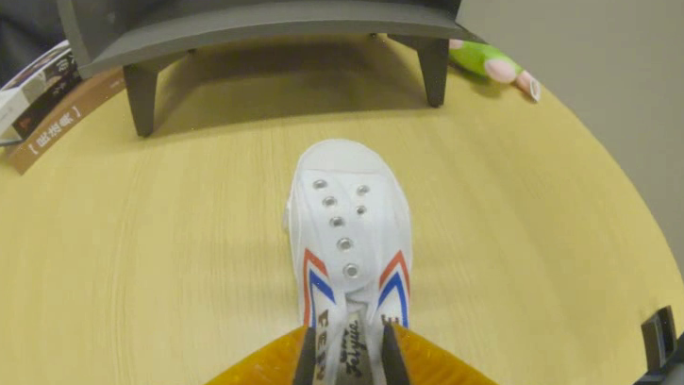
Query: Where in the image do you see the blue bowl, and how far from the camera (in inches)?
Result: I can't see the blue bowl here.
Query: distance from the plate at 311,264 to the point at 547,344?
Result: I can't tell, because I don't see any plate.
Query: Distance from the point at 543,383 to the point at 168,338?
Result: The actual distance between the point at 168,338 and the point at 543,383 is close to 9.9 in.
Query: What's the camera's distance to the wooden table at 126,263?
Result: The wooden table at 126,263 has a depth from the camera of 7.1 in.
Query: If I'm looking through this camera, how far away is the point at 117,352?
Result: The estimated depth of the point at 117,352 from the camera is 5.3 in.
